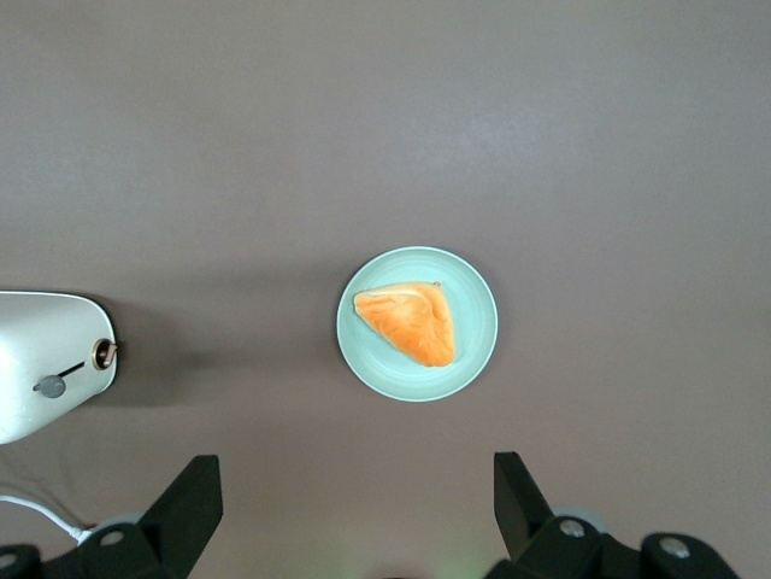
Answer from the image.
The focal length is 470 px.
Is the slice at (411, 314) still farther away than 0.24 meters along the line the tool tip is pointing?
Yes.
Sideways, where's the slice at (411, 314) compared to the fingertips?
1.3 inches right.
